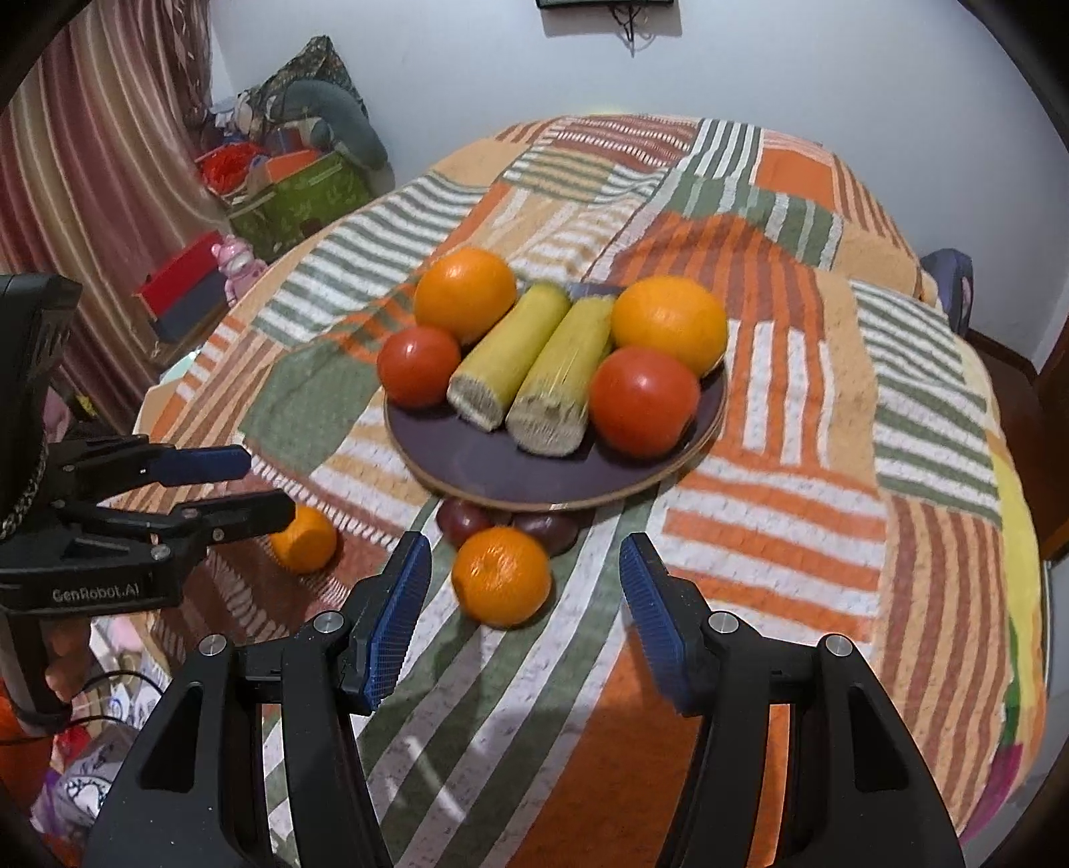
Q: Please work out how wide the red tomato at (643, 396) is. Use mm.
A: The span of the red tomato at (643, 396) from edge to edge is 45 mm.
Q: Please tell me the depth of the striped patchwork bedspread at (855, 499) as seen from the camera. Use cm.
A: The camera sees the striped patchwork bedspread at (855, 499) at a depth of 15.3 cm.
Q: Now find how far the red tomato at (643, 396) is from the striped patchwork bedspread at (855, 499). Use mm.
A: The real-world distance between the striped patchwork bedspread at (855, 499) and the red tomato at (643, 396) is approximately 124 mm.
